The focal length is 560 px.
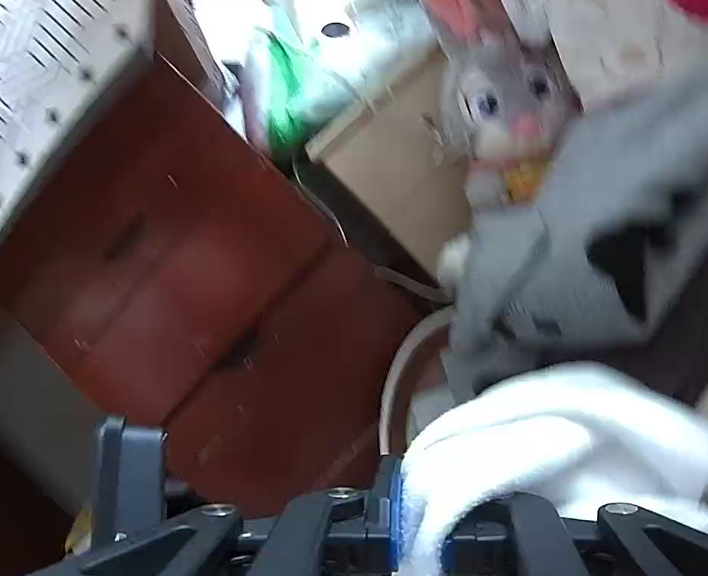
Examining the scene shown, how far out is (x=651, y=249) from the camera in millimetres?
328

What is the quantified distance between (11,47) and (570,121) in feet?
2.18

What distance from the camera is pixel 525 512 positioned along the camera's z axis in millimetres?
86

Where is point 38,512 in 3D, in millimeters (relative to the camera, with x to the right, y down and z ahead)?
(-711, 463, 1050)

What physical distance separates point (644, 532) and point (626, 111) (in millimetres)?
458

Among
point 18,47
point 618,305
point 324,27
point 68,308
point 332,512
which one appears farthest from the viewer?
point 324,27

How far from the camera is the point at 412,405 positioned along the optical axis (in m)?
0.65

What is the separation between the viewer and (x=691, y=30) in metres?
0.47

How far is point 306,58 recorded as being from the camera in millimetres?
907

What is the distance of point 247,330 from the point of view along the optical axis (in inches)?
26.26

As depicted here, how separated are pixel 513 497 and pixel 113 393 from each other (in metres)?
0.65

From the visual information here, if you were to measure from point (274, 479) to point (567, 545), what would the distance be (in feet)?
2.15

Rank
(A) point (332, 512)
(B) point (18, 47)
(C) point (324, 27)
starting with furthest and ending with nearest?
(C) point (324, 27) → (B) point (18, 47) → (A) point (332, 512)

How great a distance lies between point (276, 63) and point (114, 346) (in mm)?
517

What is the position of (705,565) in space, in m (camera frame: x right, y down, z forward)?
(0.051, 0.040, 0.065)

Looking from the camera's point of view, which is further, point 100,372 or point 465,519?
point 100,372

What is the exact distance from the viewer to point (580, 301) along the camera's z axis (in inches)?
13.15

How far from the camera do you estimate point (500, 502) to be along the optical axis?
0.09 meters

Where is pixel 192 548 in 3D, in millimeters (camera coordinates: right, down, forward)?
(-25, 38, 76)

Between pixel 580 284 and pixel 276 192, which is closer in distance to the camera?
pixel 580 284

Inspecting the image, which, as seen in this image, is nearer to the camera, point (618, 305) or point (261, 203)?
point (618, 305)

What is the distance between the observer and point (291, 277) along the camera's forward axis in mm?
671

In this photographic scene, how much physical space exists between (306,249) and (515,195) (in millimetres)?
276
